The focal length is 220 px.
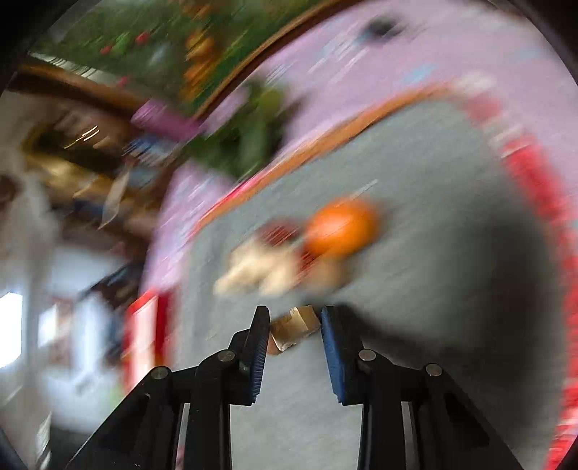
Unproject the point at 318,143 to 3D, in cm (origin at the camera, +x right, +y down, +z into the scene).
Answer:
(2.2, -9.1, 16.1)

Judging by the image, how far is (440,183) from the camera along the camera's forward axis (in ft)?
0.312

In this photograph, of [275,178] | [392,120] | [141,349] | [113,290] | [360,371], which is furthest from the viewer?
[113,290]

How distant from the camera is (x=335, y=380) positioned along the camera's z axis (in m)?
0.075

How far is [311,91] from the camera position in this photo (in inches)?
8.74

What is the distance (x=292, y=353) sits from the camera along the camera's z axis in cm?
13.4

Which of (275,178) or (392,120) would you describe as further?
(275,178)

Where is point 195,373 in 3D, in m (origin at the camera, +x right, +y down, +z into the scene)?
(-0.033, 0.041, 0.065)

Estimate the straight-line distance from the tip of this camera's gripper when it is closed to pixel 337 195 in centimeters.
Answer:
8.6

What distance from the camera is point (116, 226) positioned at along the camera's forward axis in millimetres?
2915

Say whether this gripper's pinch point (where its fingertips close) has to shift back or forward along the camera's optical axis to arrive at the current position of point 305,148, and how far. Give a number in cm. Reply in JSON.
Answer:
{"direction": "forward", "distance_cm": 4.2}

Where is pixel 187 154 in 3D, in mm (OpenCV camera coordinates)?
(-124, -124, 228)

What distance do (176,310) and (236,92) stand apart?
0.587 metres

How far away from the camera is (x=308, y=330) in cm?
11.2

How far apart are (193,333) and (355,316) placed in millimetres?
196

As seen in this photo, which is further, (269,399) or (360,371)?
(269,399)

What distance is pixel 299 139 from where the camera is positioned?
19.4 centimetres

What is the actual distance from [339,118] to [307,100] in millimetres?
89

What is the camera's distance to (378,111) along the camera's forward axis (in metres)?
0.122

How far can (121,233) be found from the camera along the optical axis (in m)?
3.044

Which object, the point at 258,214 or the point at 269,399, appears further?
the point at 258,214

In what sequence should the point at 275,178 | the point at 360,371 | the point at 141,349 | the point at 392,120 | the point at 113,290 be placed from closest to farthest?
the point at 360,371
the point at 392,120
the point at 275,178
the point at 141,349
the point at 113,290

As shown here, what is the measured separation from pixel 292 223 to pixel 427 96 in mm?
138

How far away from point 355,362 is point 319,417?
0.064m

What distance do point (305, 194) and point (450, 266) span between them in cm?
11.4

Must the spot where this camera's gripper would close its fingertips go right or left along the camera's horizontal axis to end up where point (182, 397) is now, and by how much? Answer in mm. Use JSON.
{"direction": "left", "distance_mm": 39}

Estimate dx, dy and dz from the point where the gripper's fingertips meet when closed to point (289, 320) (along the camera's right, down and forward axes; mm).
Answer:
(-1, -3, -14)
